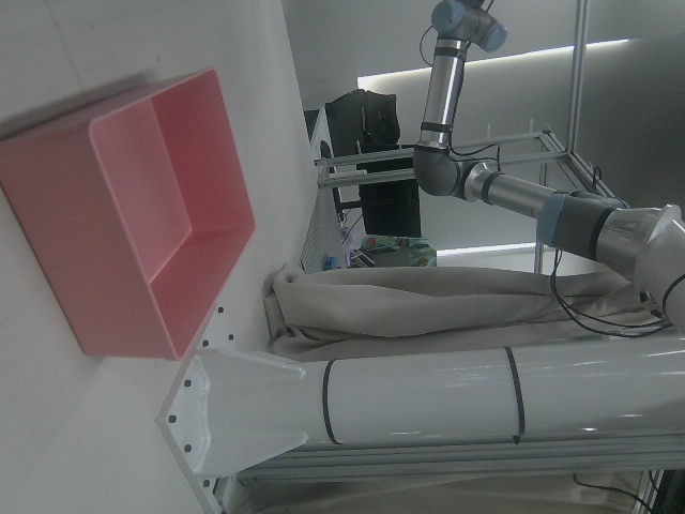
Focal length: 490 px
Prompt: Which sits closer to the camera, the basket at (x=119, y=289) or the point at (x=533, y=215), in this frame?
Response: the basket at (x=119, y=289)

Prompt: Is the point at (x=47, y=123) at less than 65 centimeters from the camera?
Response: yes

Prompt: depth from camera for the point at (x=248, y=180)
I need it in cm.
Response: 106.6 centimeters

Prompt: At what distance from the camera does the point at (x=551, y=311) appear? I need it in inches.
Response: 43.1 inches

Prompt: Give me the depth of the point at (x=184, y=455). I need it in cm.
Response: 65.2 centimeters

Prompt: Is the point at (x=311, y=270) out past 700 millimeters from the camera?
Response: yes

